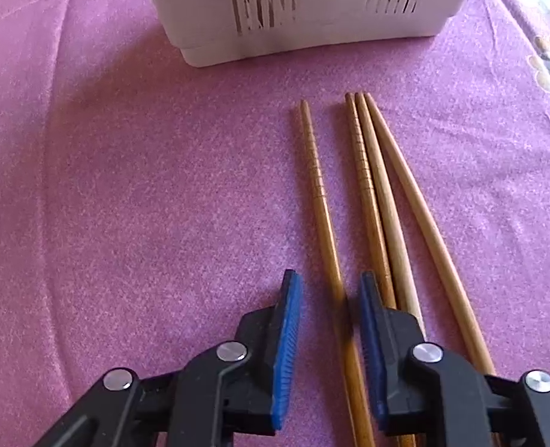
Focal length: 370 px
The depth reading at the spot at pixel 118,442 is 6 centimeters.
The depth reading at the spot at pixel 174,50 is 16 centimeters.
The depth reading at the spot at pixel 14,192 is 15 centimeters.
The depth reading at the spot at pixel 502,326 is 12 centimeters.
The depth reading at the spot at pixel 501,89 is 15 centimeters.
